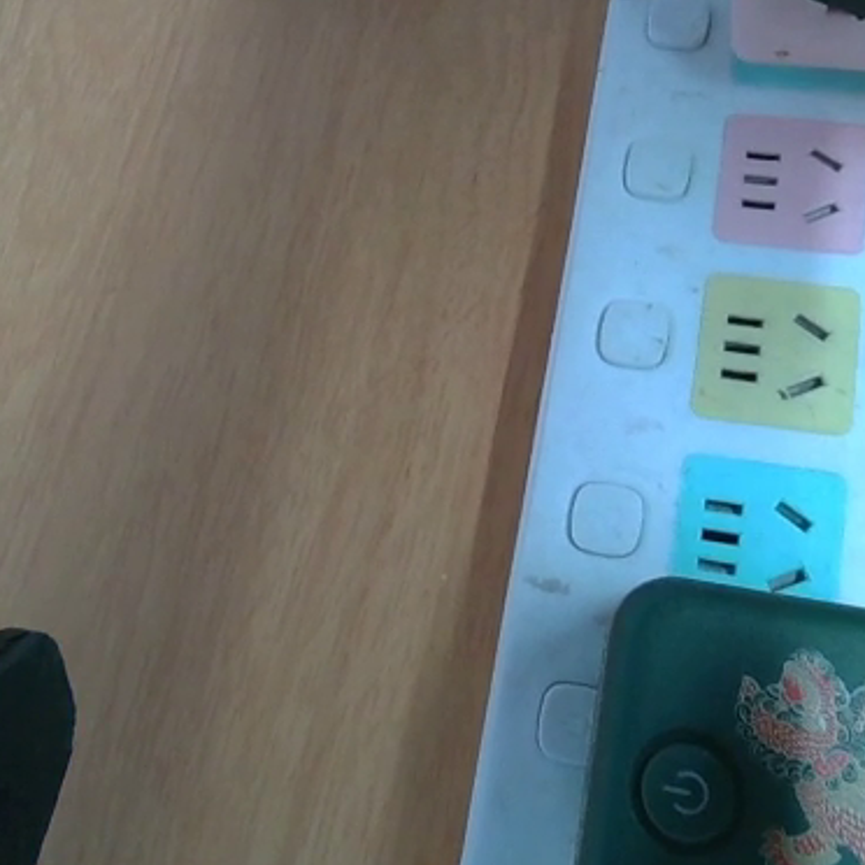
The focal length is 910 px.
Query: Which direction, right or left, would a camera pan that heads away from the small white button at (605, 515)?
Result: left
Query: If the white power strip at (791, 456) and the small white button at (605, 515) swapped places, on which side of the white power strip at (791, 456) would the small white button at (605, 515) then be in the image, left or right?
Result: right
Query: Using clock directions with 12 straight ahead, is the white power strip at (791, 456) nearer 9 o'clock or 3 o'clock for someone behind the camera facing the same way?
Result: 3 o'clock
